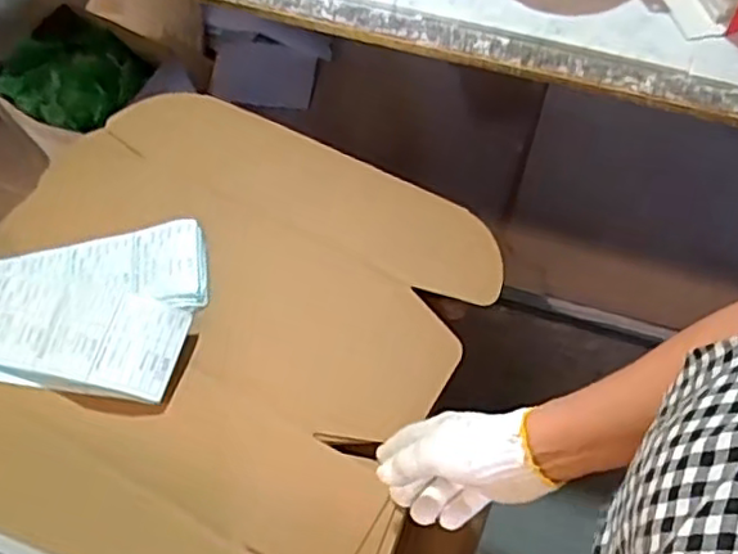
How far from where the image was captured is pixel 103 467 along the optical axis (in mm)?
668

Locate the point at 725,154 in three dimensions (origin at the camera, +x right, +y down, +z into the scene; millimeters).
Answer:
(571, -194, 1154)

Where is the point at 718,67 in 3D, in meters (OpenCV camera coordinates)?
(0.330, -0.197, 0.684)

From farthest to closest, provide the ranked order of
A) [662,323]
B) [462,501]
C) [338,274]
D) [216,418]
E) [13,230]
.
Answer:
[662,323]
[13,230]
[338,274]
[216,418]
[462,501]

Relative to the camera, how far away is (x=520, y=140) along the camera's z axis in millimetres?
1410

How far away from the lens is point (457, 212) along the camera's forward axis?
75.7 centimetres

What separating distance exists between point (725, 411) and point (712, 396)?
1.6 centimetres

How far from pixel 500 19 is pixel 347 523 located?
1.619 feet

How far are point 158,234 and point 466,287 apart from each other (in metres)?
0.295

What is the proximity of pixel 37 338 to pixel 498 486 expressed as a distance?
432 millimetres

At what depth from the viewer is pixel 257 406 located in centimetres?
67.8

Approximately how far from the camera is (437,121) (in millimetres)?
1451

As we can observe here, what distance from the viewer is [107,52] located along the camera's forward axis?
4.952 feet

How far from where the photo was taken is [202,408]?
0.679 metres

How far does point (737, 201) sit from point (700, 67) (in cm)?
61.0

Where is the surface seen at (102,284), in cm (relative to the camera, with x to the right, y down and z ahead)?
(-23.4, 0.8, 73.7)

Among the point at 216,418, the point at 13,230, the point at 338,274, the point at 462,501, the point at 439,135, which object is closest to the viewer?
the point at 462,501

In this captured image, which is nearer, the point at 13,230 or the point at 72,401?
the point at 72,401

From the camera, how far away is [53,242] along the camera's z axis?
0.817 m

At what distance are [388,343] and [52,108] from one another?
0.914 metres

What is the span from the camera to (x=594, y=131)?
1.218 meters

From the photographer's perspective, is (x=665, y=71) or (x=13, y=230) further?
(x=13, y=230)

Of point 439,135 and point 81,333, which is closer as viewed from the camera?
point 81,333
